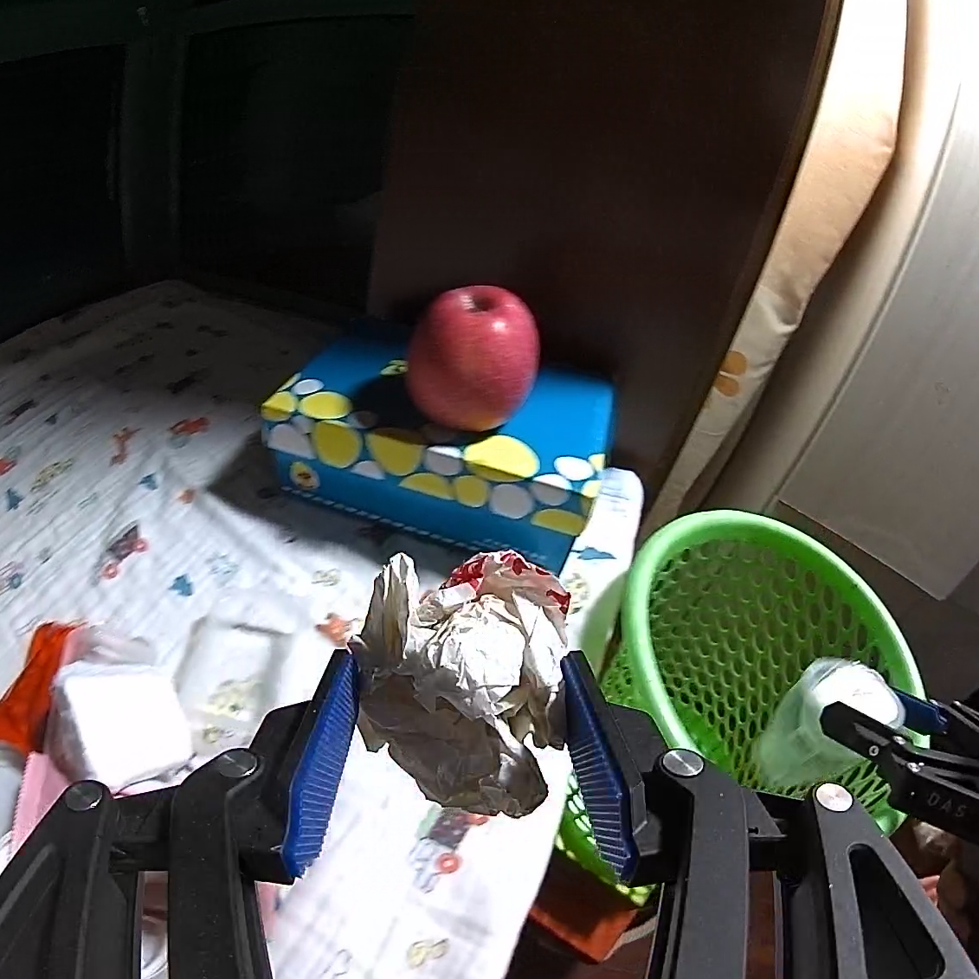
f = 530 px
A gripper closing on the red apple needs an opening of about 8 cm.
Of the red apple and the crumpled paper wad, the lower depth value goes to the crumpled paper wad.
